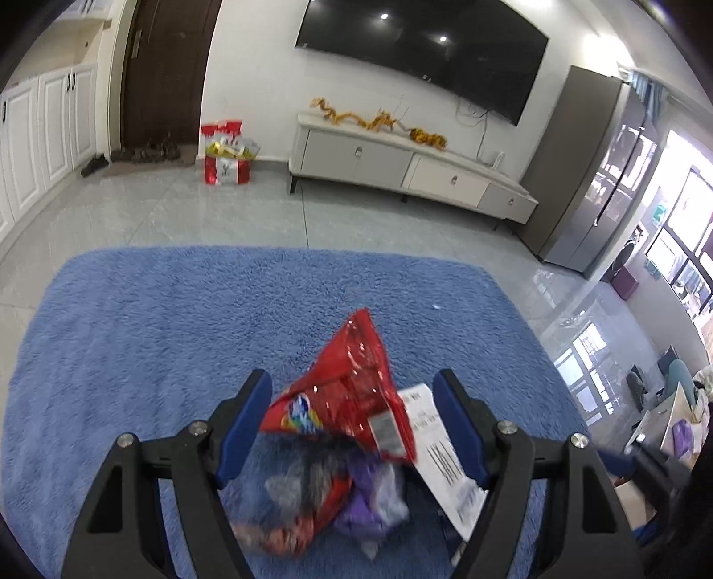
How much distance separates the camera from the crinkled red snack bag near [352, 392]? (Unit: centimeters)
That's 13.1 cm.
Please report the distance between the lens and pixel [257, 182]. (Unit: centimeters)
141.3 cm or so.
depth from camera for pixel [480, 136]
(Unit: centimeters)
Estimated at 154.5 cm.
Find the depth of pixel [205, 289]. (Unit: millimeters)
219 mm, roughly.
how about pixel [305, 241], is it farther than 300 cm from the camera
no
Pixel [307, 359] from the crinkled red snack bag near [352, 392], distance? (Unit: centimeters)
Roughly 8.2 cm.
